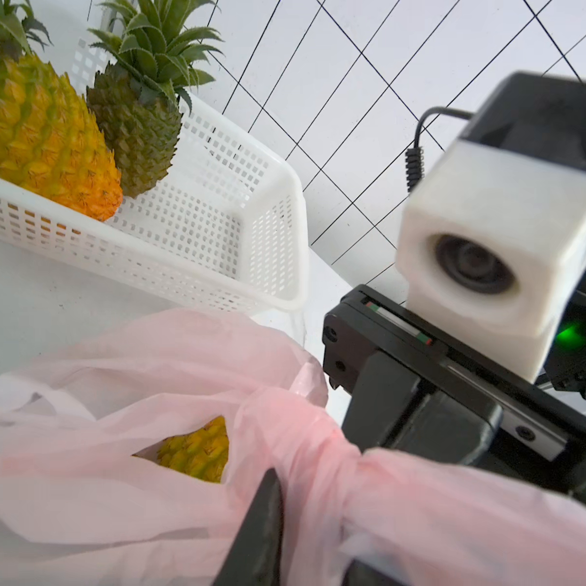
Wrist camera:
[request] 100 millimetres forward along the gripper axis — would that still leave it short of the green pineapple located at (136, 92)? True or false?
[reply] true
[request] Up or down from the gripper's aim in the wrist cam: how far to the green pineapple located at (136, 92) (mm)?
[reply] up 107 millimetres
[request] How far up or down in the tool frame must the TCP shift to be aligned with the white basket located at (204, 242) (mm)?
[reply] down 60 millimetres
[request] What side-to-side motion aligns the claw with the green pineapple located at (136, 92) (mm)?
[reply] left 153 millimetres
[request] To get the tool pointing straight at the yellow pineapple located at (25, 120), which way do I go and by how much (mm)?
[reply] left 198 millimetres, up 85 millimetres
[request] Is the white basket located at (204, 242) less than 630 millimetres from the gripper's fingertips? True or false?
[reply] true
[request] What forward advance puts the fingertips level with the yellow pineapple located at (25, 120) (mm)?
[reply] 204 millimetres
